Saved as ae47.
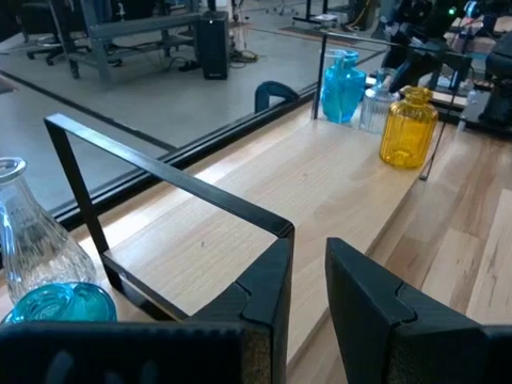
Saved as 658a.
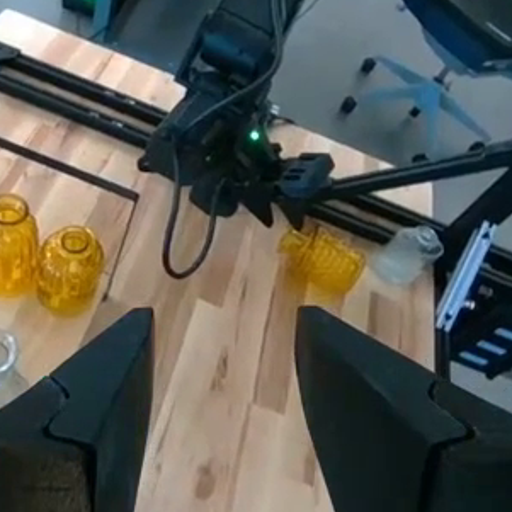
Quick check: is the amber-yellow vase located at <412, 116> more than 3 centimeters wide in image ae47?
Yep

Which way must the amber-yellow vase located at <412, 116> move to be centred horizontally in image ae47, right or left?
Left

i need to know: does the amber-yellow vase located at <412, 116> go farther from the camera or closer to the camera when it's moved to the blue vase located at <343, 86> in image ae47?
Farther

